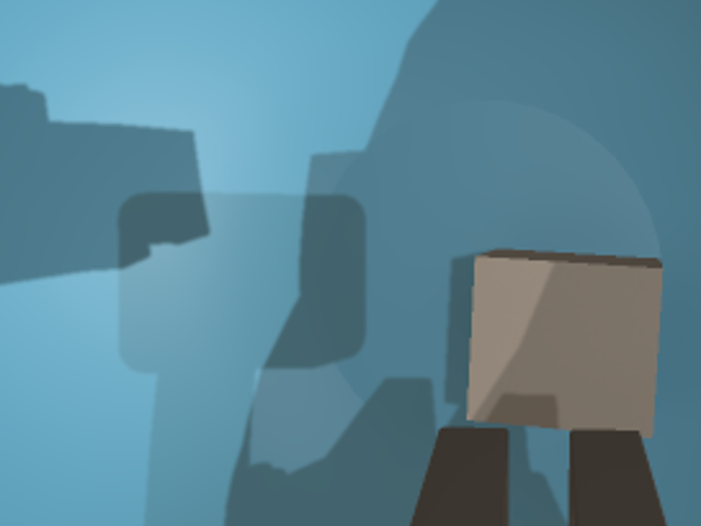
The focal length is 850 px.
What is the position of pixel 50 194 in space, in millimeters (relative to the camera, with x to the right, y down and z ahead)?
(-57, -14, 180)

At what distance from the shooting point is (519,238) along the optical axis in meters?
0.182

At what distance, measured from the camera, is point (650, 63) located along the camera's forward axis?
0.163 metres

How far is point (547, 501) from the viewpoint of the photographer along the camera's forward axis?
0.181 metres

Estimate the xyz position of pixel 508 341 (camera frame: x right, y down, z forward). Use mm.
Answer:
(30, 15, 157)

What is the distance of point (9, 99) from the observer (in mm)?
169

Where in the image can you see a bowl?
(403, 70)

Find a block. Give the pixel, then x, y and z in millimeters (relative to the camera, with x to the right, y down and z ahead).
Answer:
[565,341], at (40, 15, 153)

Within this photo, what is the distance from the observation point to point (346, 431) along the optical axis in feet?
0.645

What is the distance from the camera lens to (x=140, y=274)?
192 millimetres

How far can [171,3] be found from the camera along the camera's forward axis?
0.569 feet

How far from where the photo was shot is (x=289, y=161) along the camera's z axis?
19.5 cm
